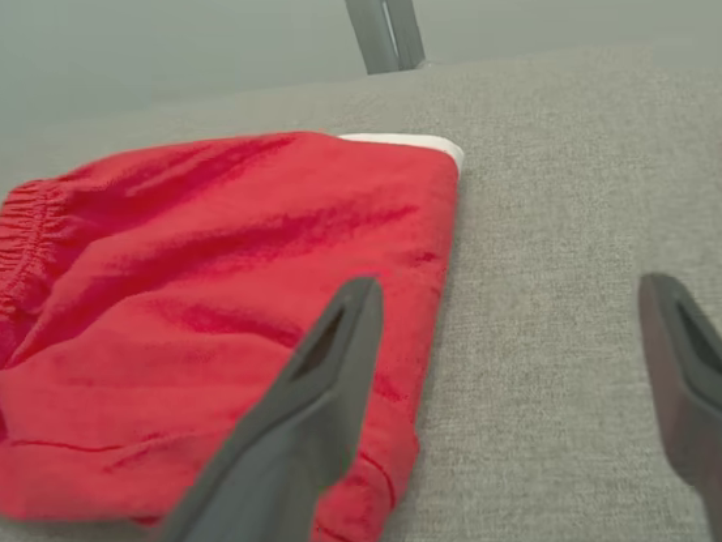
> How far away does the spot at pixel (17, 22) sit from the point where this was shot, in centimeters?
Its depth is about 70.3 centimeters.
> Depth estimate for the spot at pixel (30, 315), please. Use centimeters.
The camera is 25.2 centimeters from the spot at pixel (30, 315).
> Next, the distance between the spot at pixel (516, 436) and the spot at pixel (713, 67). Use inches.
Around 10.0 inches.
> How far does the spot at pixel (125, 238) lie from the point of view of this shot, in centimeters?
Around 26.1 centimeters.
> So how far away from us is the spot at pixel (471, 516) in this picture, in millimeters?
Estimated at 177 millimeters.
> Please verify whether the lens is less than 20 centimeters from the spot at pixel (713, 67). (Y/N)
N
